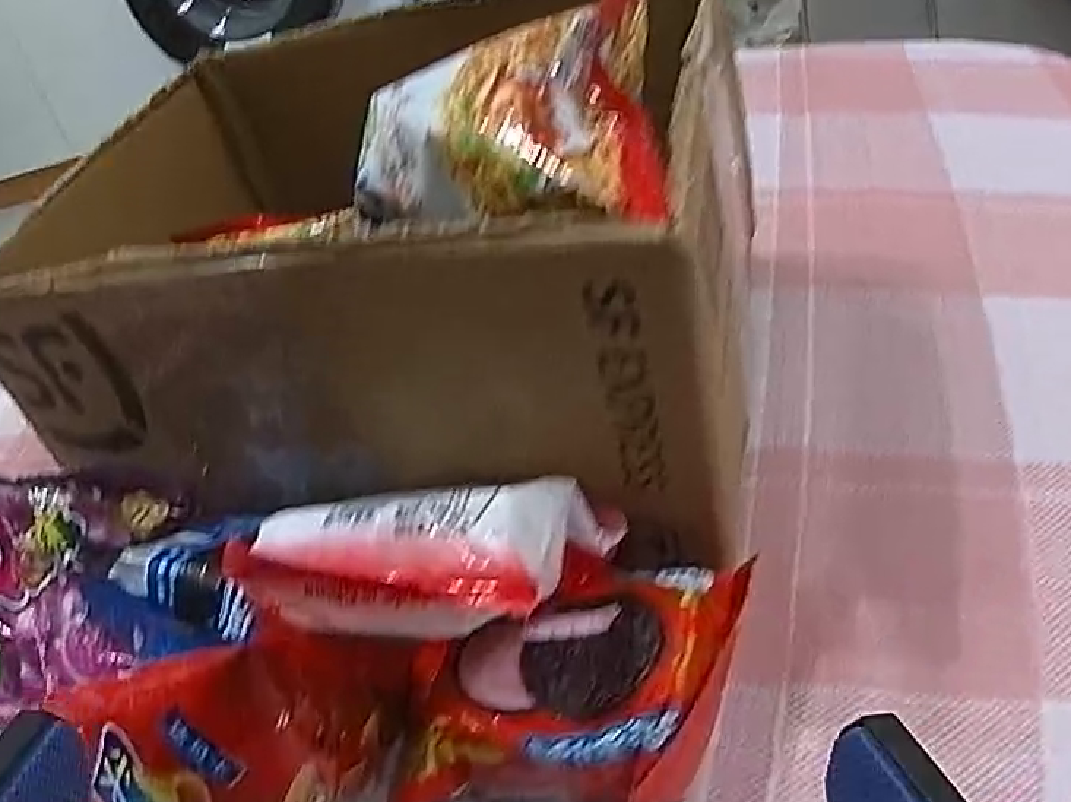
Camera-to-cardboard box @ (534, 345) range? No need to be exact.
=> Approximately 19 cm
Estimate the crinkly red chip bag @ (582, 701)'s real width, not how big it looks in the image. No need to be exact.
=> Approximately 7 cm
The crinkly red chip bag @ (582, 701) to the cardboard box @ (534, 345), how far? No need to be exact.
=> Approximately 8 cm
